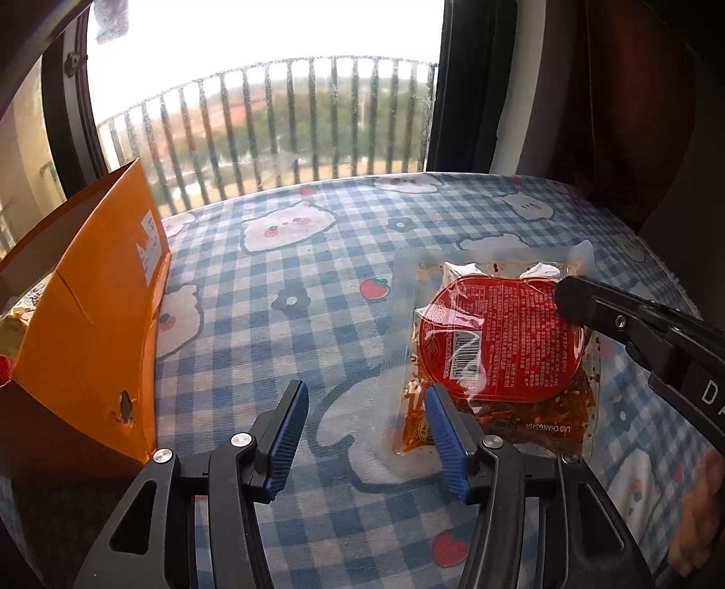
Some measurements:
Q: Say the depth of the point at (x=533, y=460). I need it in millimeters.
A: Approx. 67 millimeters.
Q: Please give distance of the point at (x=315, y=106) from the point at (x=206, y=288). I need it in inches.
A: Approx. 17.1 inches.
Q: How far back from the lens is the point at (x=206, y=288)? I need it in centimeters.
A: Approx. 21.6 centimeters.
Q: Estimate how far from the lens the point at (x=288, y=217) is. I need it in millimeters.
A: Approx. 287 millimeters.
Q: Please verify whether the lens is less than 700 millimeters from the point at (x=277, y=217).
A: Yes.
